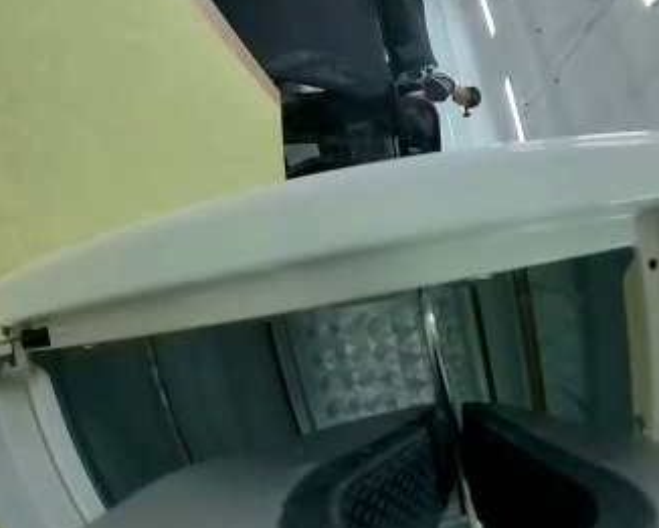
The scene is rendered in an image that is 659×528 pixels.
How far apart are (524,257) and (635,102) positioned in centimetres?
385.9

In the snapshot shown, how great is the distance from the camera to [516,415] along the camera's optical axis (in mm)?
77

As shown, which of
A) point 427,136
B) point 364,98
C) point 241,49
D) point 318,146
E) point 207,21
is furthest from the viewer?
point 318,146

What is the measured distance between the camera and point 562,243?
0.05 meters

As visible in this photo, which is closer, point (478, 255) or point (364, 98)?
point (478, 255)

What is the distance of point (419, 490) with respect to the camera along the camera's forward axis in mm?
82

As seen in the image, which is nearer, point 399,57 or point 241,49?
point 241,49

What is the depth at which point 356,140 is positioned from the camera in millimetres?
1236

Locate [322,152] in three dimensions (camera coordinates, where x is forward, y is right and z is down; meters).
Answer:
(1.315, -0.047, -0.473)

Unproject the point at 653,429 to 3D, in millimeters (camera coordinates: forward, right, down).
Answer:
(48, 85, 51)

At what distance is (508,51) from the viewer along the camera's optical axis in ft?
13.19

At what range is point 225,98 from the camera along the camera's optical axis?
0.35m

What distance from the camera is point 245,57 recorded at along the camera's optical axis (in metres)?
0.40

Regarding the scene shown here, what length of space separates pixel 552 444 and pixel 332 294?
6.7cm

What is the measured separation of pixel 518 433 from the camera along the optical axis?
6.7 cm

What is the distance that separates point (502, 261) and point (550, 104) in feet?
16.86

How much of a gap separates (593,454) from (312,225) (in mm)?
83

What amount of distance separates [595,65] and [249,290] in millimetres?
4417

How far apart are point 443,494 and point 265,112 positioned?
0.50 m

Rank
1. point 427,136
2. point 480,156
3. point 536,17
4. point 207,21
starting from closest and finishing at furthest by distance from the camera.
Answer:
point 480,156, point 207,21, point 427,136, point 536,17

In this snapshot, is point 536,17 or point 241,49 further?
point 536,17

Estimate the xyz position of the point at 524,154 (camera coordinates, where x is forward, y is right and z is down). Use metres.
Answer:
(0.051, 0.038, -0.023)

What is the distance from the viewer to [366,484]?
6.6cm
